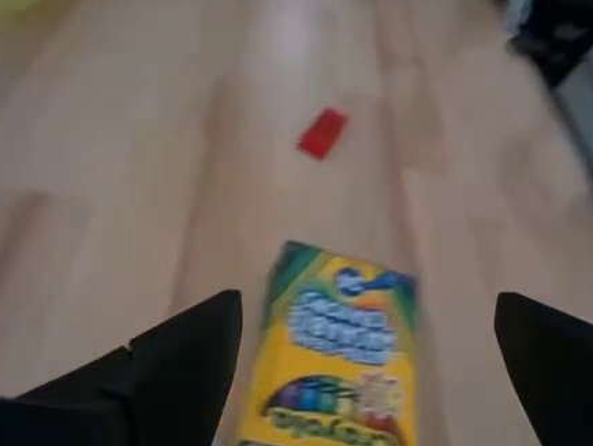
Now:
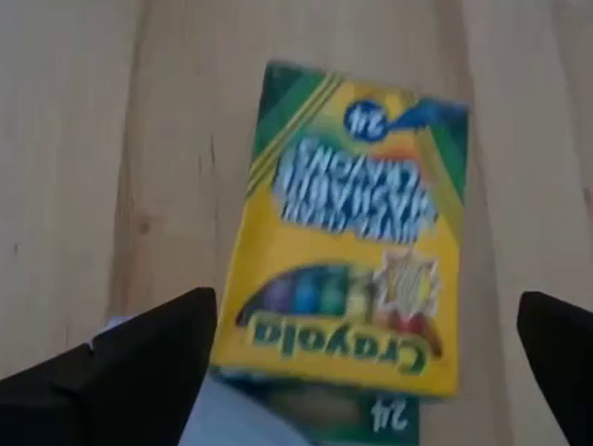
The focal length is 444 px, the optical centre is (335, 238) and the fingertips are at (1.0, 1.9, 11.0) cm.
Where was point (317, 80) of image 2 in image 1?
[317, 252]
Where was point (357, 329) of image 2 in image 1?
[345, 423]
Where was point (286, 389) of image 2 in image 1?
out of view
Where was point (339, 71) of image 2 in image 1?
[332, 249]
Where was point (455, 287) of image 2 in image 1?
[412, 399]
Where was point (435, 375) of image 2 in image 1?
out of view
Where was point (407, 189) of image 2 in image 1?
[377, 329]
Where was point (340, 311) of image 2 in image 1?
[333, 410]
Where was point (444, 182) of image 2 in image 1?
[403, 325]
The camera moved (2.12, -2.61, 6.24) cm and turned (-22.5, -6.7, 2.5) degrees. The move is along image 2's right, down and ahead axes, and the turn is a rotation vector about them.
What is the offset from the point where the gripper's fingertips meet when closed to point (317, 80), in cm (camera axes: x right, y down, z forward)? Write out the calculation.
Same point in image 1: (317, 252)
Lens distortion: small
Corrected for the turn = (317, 252) rotated by (22.5, 6.7, -2.5) degrees = (367, 70)
Parallax in x = 367 - 317 = 50 px
Pixels from centre = 367 - 335 = 32 px
Depth = (focal length × move right - pixels from centre × move ahead) / parallax = (444 × 2.12 - 32 × 6.24) / 50 = (941.28 - 199.68) / 50 = 741.6 / 50 = 14.8 cm
Right of the camera = (x - centre x) × depth / focal length = (317 - 335) × 14.8 / 444 = -0.6 cm
Down from the camera = (y - centre y) × depth / focal length = (80 - 238) × 14.8 / 444 = -5.3 cm
Offset = (right, down, depth) - fingertips = (-0.6, -5.3, 14.8) - (1.0, 1.9, 11.0) = (-1.6, -7.2, 3.8) cm
Between the fingers? no
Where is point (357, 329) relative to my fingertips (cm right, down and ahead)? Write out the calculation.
Same point in image 1: (345, 423)
Lens distortion: small
Corrected for the turn = (345, 423) rotated by (22.5, 6.7, -2.5) degrees = (399, 238)
Parallax in y = 238 - 329 = -91 px
Pixels from centre = 238 - 238 = 0 px
Depth = (focal length × move down - pixels from centre × move ahead) / parallax = (444 × (-2.61) - 0 × 6.24) / (-91) = (-1158.84 - 0) / (-91) = -1158.84 / (-91) = 12.7 cm
Right of the camera = (x - centre x) × depth / focal length = (357 - 335) × 12.7 / 444 = 0.6 cm
Down from the camera = (y - centre y) × depth / focal length = (329 - 238) × 12.7 / 444 = 2.6 cm
Offset = (right, down, depth) - fingertips = (0.6, 2.6, 12.7) - (1.0, 1.9, 11.0) = (-0.4, 0.7, 1.7) cm
Between the fingers? maybe
